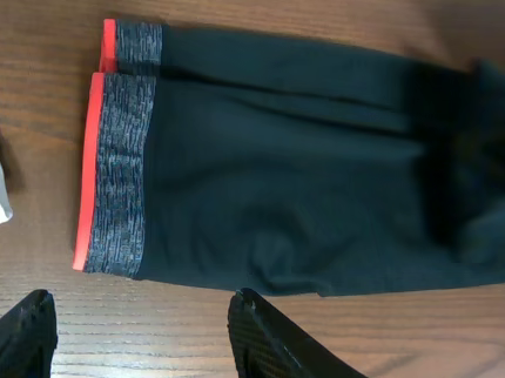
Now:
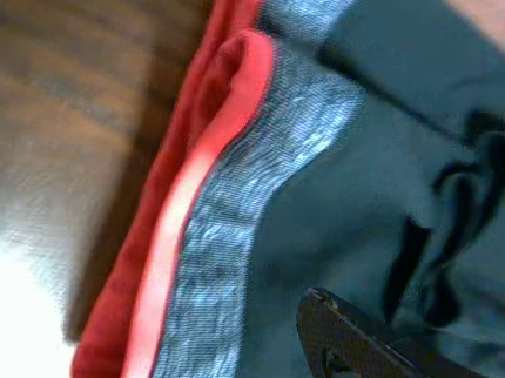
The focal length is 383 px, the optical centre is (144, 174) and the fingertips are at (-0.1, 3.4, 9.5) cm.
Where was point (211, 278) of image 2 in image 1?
[118, 181]
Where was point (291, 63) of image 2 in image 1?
[114, 77]
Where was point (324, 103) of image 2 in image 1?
[138, 87]
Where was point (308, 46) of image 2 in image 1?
[151, 71]
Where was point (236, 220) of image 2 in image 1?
[126, 154]
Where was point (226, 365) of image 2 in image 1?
[137, 224]
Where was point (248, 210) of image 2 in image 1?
[133, 149]
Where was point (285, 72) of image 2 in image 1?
[111, 80]
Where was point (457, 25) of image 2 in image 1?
[254, 39]
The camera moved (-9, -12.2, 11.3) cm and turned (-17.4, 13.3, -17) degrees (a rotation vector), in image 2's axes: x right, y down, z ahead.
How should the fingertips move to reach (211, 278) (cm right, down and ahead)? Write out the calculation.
Match in image 1: (118, 181)
Lens distortion: small
Corrected for the turn = (118, 181) rotated by (17.4, -13.3, 17) degrees = (40, 37)
Disparity in y = 37 - 278 = -241 px
Pixels from centre = 37 - 174 = -137 px
Depth = (focal length * move down - pixels from centre * move ahead) / disparity = (383 * (-12.2) - (-137) * 11.3) / (-241) = (-4672.6 - (-1548.1)) / (-241) = -3124.5 / (-241) = 13.0 cm
Right of the camera = (x - centre x) * depth / focal length = (211 - 144) * 13.0 / 383 = 2.3 cm
Down from the camera = (y - centre y) * depth / focal length = (278 - 174) * 13.0 / 383 = 3.5 cm
From the fingertips = (right, down, depth) - fingertips = (2.3, 3.5, 13.0) - (-0.1, 3.4, 9.5) = (2.4, 0.1, 3.5) cm
If I closed now, would that point be between the fingertips? no
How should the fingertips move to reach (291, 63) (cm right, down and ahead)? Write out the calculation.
Match in image 1: (114, 77)
Lens distortion: small
Corrected for the turn = (114, 77) rotated by (17.4, -13.3, 17) degrees = (66, -88)
Disparity in x = 66 - 291 = -225 px
Pixels from centre = 66 - 144 = -78 px
Depth = (focal length * move right - pixels from centre * move ahead) / disparity = (383 * (-9) - (-78) * 11.3) / (-225) = (-3447 - (-881.4)) / (-225) = -2565.6 / (-225) = 11.4 cm
Right of the camera = (x - centre x) * depth / focal length = (291 - 144) * 11.4 / 383 = 4.4 cm
Down from the camera = (y - centre y) * depth / focal length = (63 - 174) * 11.4 / 383 = -3.3 cm
From the fingertips = (right, down, depth) - fingertips = (4.4, -3.3, 11.4) - (-0.1, 3.4, 9.5) = (4.5, -6.7, 1.9) cm
If I closed now, would that point be between the fingertips? no
